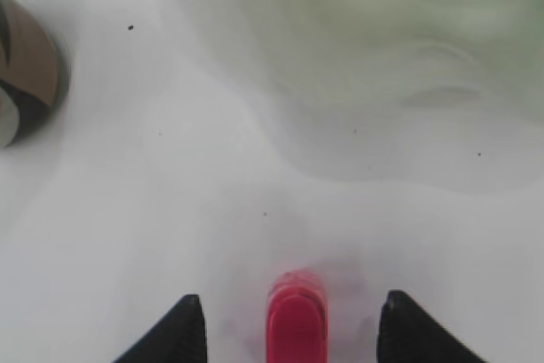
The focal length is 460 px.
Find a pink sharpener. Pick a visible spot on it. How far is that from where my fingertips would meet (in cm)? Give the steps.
Where the fingertips would meet: at (289, 305), depth ≈ 12.1 cm
Pink sharpener: at (297, 344), depth ≈ 14.0 cm
Forward = object depth - fingertip depth = 14.0 - 12.1 = 1.9 cm
Right of the fingertips ≈ 0.2 cm
Down from the fingertips ≈ 1.6 cm
Straight-line distance = √(forward² + right² + down²) = √(1.9² + 0.2² + 1.6²) = 2.5 cm
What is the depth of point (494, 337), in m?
0.170
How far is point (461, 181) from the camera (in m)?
0.172
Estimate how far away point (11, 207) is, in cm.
17.8
